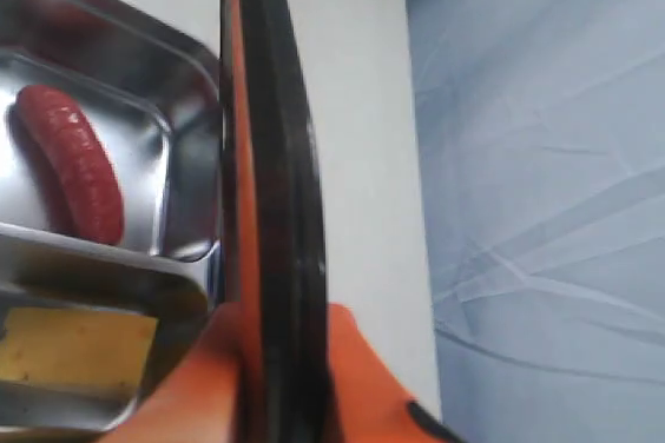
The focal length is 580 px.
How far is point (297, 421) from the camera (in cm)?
8.4
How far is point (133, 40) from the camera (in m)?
0.337
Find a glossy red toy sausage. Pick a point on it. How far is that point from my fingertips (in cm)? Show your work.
Where the fingertips would meet: pixel (283, 346), depth ≈ 12.0 cm
Glossy red toy sausage: pixel (53, 117), depth ≈ 31.8 cm
Forward = object depth - fingertip depth = 31.8 - 12.0 = 19.8 cm
Right of the fingertips ≈ -12.6 cm
Down from the fingertips ≈ -7.3 cm
Distance = sqrt(forward^2 + right^2 + down^2) = sqrt(19.8^2 + (-12.6)^2 + (-7.3)^2) = 24.6 cm
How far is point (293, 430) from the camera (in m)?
0.084
